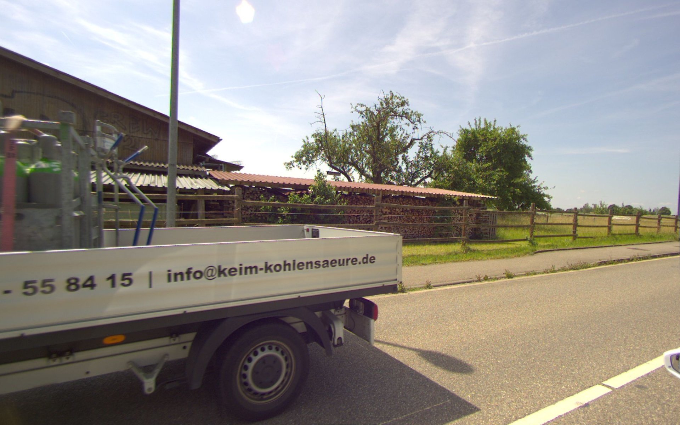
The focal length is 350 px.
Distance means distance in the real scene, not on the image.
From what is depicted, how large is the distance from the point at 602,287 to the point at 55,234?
354 inches

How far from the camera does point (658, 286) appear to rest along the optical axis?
298 inches

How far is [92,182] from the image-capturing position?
2.30 m

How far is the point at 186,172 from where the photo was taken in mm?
2916

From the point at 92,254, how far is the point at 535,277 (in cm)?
878

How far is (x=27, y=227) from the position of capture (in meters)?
1.83

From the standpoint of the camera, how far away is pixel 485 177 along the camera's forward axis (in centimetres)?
2543

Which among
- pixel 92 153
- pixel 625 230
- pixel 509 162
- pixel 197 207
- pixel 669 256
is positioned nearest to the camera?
pixel 92 153

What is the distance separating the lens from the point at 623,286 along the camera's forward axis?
7.50m

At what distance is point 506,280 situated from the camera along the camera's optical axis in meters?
7.85

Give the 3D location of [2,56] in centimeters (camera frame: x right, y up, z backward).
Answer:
(-167, 75, -171)

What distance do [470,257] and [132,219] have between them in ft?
32.8

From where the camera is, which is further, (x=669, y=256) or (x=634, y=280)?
(x=669, y=256)

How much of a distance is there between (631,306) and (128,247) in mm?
7462

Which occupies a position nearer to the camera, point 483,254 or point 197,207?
point 197,207

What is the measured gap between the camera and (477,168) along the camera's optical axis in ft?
85.5

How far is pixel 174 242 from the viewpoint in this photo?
241cm

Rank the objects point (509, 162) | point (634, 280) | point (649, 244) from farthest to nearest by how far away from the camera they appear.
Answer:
point (509, 162), point (649, 244), point (634, 280)

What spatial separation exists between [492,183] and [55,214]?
1029 inches

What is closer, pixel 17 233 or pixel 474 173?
pixel 17 233

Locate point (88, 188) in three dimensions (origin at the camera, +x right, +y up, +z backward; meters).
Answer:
(-1.66, 0.16, -2.27)

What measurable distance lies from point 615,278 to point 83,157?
10507 mm

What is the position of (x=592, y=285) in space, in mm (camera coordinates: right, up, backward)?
(5405, -1460, -7547)
